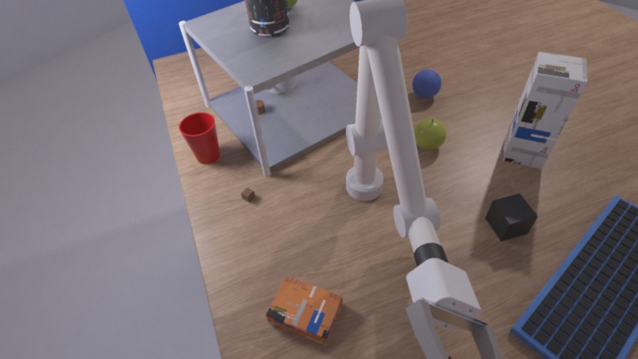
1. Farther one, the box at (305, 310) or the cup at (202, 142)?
cup
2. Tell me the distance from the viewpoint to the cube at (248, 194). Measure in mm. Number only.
799
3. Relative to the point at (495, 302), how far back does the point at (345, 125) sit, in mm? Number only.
266
